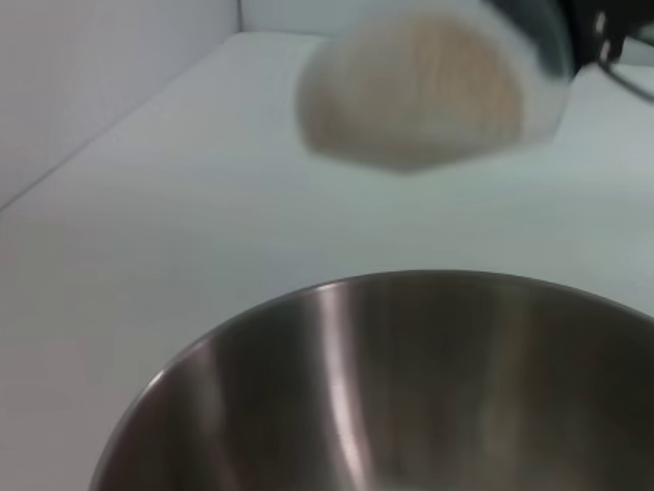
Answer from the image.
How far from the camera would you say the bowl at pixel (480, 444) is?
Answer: Maybe 41.0 centimeters.
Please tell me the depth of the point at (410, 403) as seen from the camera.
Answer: About 41.8 centimeters.
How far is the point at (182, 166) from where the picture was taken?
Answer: That's 65.2 centimeters.
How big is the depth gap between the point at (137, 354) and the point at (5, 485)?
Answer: Around 7.1 centimeters deeper.
